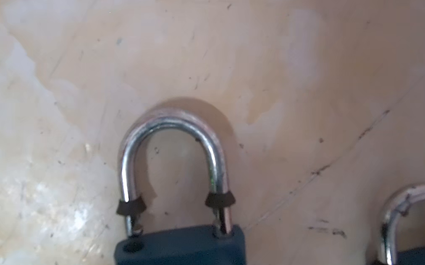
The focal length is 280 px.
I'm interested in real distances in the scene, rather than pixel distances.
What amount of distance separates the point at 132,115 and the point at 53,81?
0.028 metres

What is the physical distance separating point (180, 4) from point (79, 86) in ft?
0.142

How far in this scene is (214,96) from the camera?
101mm

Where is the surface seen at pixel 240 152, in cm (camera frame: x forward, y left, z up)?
(10.5, -1.0, -0.7)

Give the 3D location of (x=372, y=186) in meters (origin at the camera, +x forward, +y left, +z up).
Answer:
(0.115, -0.061, -0.020)

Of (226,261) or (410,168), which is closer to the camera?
(226,261)

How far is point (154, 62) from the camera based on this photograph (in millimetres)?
96

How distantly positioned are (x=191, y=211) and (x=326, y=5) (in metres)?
0.084

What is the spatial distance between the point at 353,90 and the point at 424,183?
4.6cm

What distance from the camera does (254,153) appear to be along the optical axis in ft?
0.346

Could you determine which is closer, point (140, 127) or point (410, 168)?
point (140, 127)

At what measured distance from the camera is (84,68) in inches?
3.63

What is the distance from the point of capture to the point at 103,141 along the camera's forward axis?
0.096m

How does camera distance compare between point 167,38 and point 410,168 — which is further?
point 410,168

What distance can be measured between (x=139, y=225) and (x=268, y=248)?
50mm

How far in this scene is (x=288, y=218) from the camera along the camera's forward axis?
111 millimetres

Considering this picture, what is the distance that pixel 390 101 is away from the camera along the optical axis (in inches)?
4.37

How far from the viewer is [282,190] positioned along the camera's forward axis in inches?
4.30

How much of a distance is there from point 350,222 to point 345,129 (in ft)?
0.114

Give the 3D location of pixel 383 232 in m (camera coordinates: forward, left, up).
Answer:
(0.110, -0.062, -0.035)

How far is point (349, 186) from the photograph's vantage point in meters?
0.113
